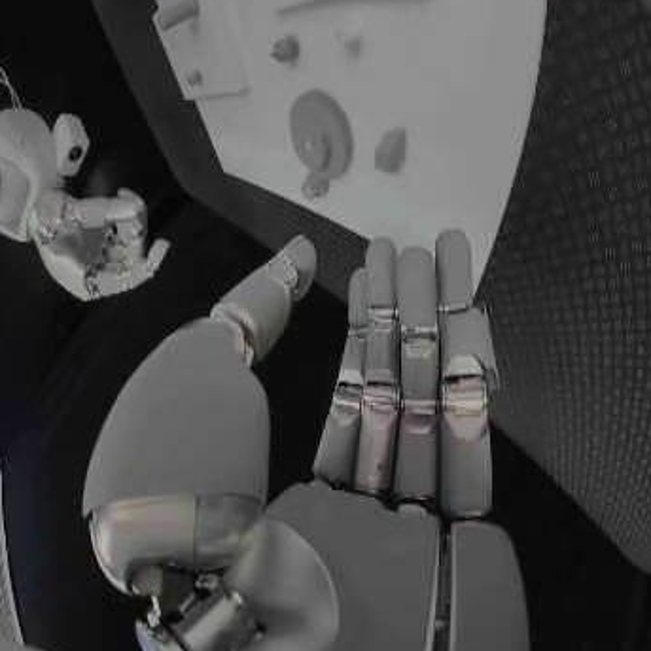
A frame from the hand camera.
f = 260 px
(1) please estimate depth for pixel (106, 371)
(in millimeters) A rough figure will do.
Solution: 903
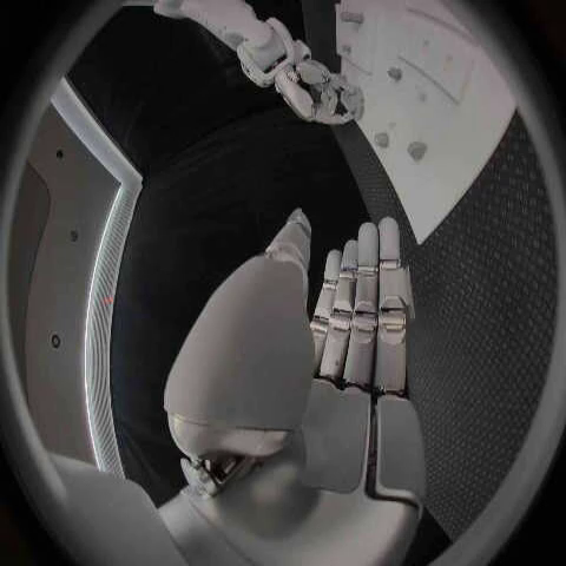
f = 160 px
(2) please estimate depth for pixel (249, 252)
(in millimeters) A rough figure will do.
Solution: 802
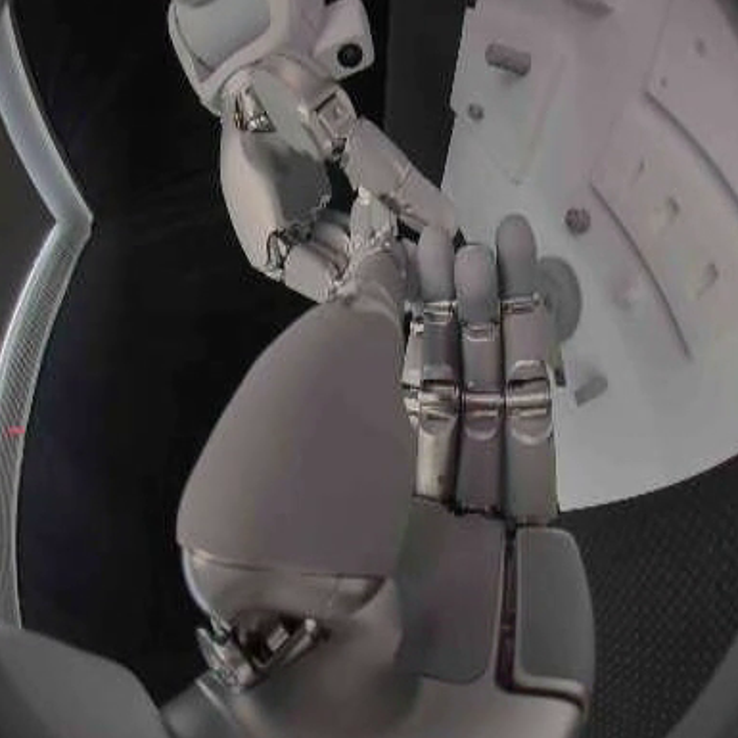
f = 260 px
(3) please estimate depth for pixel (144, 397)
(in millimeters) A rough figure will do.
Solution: 719
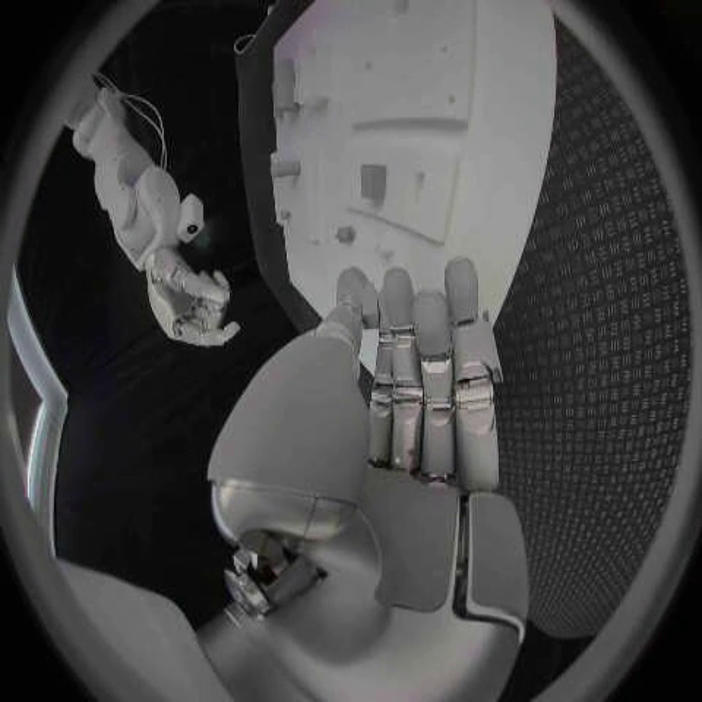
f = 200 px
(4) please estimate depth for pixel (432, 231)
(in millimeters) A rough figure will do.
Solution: 125
